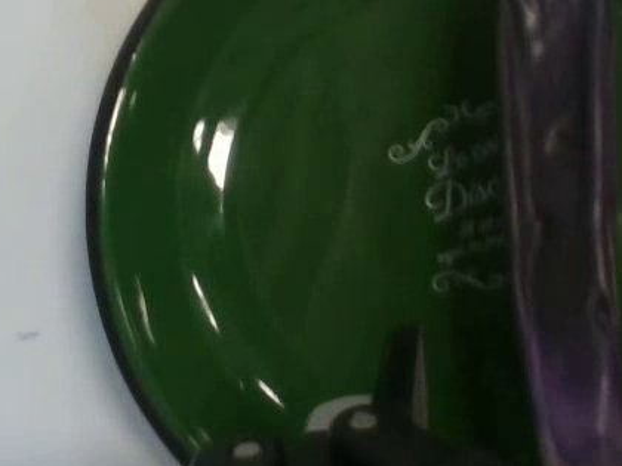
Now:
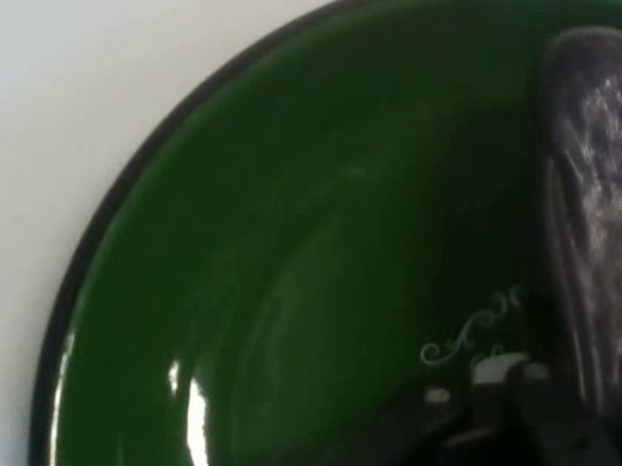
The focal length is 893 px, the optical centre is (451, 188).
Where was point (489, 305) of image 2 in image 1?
[444, 114]
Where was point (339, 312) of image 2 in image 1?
[323, 122]
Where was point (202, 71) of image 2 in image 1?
out of view
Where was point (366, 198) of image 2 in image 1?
[342, 31]
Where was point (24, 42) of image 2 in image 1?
out of view
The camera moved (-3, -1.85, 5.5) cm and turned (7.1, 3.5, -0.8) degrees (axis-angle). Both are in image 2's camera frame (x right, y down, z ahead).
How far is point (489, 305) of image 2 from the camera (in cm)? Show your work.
Match in image 1: (444, 114)
Lens distortion: small
Without the rotation = (444, 114) rotated by (-7.1, -3.5, 0.8) degrees = (390, 224)
Shift in x = 390 − 489 = -99 px
Pixels from centre = 390 − 451 = -61 px
Depth = (focal length × move right − pixels from centre × move ahead) ÷ shift = (893 × (-3) − (-61) × 5.5) ÷ (-99) = (-2679 − (-335.5)) ÷ (-99) = -2343.5 ÷ (-99) = 23.7 cm
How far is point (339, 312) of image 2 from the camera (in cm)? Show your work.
Match in image 1: (323, 122)
Lens distortion: small
Without the rotation = (323, 122) rotated by (-7.1, -3.5, 0.8) degrees = (267, 231)
Shift in y = 231 − 312 = -81 px
Pixels from centre = 231 − 188 = 43 px
Depth = (focal length × move down − pixels from centre × move ahead) ÷ shift = (893 × (-1.85) − 43 × 5.5) ÷ (-81) = (-1652.05 − 236.5) ÷ (-81) = -1888.55 ÷ (-81) = 23.3 cm
